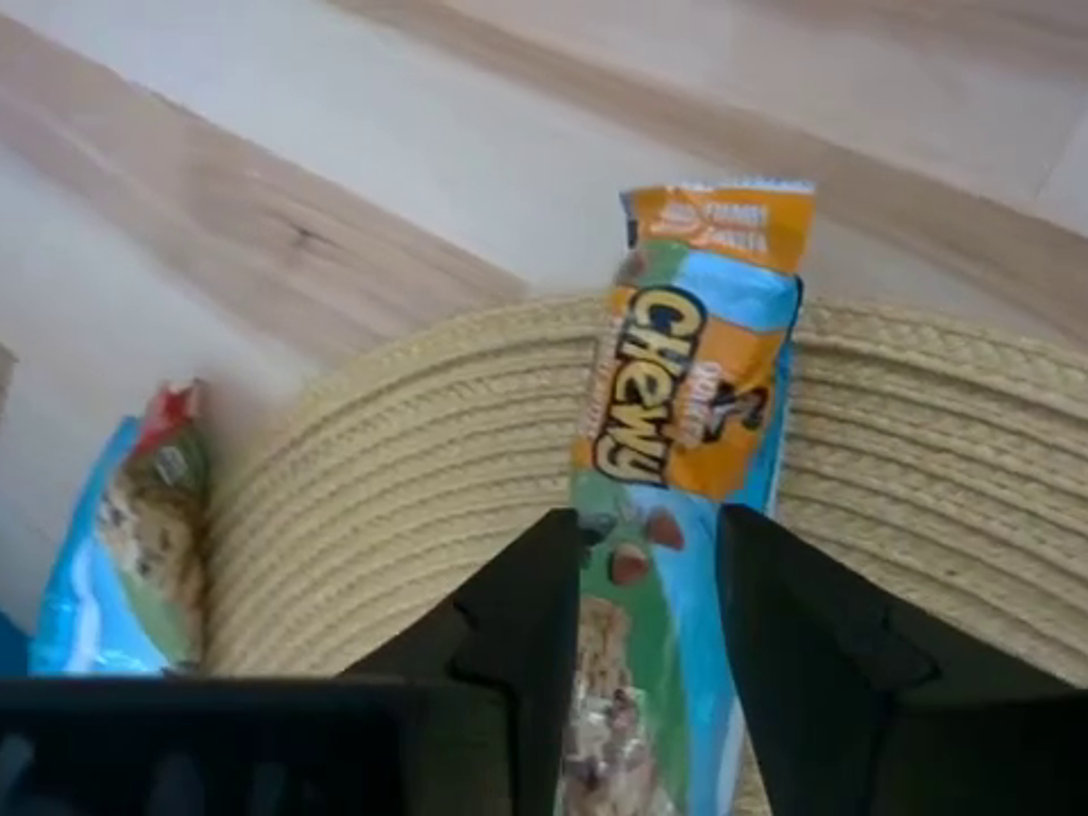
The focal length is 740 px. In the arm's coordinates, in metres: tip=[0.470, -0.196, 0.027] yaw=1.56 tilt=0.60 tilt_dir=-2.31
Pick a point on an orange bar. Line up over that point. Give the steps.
Orange bar: pixel (676, 431)
Where the gripper would land: (654, 543)
Gap right in the picture ≈ 0.007 m
Gap up in the picture ≈ 0.017 m
Picture right, in the arm's axes = (cos(yaw), sin(yaw)) = (cos(1.56), sin(1.56)) = (0.011, 1.000)
Picture up, in the arm's axes = (-sin(yaw), cos(yaw)) = (-1.000, 0.011)
Move = gap right × picture right + gap up × picture up = 0.007 × (0.011, 1.000) + 0.017 × (-1.000, 0.011) = (-0.017, 0.007) m
New position = tip + move = (0.470, -0.196) + (-0.017, 0.007) = (0.453, -0.189) m
Length of the move = √((-0.017)² + 0.007²) = 0.018 m
Lined up already (within 0.02 m)? 0.018 < 0.02, so yes
